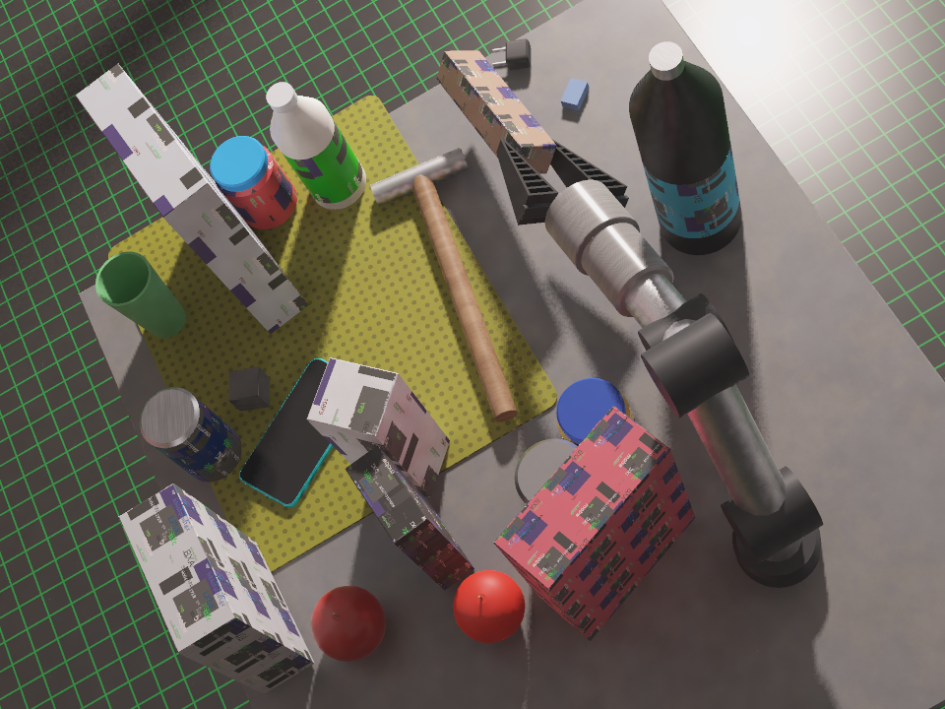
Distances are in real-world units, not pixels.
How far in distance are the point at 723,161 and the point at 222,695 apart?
1.179 m

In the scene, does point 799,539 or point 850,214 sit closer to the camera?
point 799,539

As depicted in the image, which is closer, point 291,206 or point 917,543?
point 917,543

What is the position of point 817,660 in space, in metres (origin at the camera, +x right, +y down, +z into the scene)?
(0.323, 0.286, 1.380)

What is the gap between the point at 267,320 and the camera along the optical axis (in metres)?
1.628

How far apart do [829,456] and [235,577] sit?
0.587m

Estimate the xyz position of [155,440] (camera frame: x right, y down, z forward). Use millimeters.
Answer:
(-322, 87, 1495)

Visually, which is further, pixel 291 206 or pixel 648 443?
pixel 291 206

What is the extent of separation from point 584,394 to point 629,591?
0.648 ft

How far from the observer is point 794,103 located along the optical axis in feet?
7.584

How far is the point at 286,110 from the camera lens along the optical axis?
1538mm

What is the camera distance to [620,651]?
1427 mm

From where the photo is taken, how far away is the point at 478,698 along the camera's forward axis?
4.731 feet

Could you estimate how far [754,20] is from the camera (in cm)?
238.7

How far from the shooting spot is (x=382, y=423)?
1.368 metres

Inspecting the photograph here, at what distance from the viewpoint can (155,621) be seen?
2236 mm

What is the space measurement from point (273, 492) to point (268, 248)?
11.77 inches
